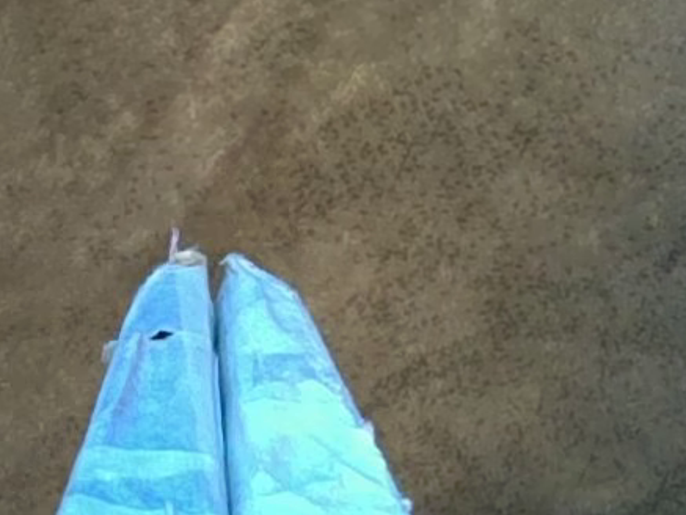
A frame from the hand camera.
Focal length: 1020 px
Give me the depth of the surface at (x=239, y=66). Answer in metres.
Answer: 0.547 m
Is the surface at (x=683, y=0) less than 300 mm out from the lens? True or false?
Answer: False
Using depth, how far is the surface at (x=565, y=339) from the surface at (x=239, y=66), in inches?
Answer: 9.1 in
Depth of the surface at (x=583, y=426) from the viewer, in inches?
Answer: 23.4 in
